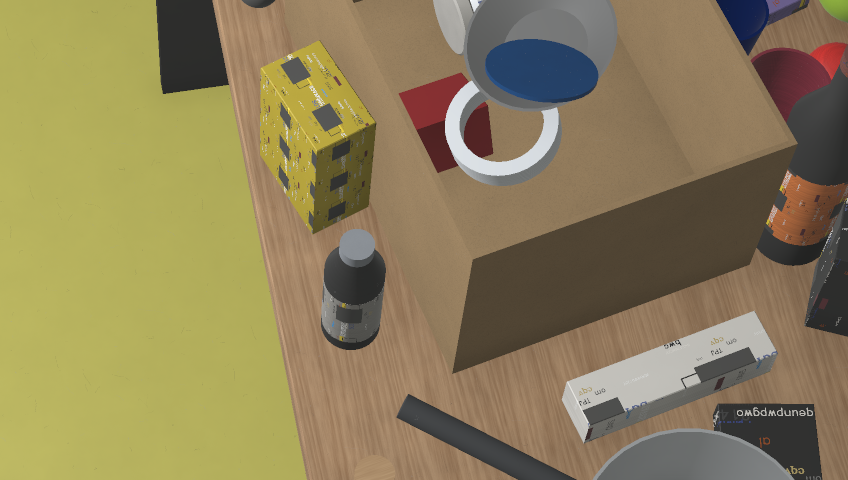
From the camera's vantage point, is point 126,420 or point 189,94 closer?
point 126,420

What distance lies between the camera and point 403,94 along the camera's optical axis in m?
2.218

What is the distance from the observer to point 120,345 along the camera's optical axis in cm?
308.6

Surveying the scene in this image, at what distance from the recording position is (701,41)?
213.6 cm

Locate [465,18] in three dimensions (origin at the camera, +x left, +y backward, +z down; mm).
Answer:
(-39, -2238, -206)

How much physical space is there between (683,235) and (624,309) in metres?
0.122

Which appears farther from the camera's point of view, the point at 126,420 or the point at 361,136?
the point at 126,420

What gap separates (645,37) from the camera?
2.262 meters

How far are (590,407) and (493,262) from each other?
196 millimetres

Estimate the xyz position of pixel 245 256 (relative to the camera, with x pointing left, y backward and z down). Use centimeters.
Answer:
(23.4, -315.8, 2.2)

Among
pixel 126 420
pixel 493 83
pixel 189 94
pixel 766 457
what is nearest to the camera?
pixel 766 457

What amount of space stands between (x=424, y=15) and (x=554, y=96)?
0.295m

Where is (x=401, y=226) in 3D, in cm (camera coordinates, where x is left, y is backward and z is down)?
(2.0, -214.3, -1.2)

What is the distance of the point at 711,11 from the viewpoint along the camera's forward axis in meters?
2.092

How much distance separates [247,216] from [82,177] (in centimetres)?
22.6

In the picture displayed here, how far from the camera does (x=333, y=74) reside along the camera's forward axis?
210.9 centimetres

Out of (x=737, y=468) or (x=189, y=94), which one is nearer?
(x=737, y=468)

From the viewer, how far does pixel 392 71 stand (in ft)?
7.513

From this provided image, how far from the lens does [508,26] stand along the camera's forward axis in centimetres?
217.3

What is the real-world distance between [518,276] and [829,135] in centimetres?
29.0

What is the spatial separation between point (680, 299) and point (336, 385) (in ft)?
1.070

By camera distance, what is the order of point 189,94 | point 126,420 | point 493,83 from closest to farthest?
point 493,83, point 126,420, point 189,94

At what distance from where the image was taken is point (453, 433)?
197.3 cm
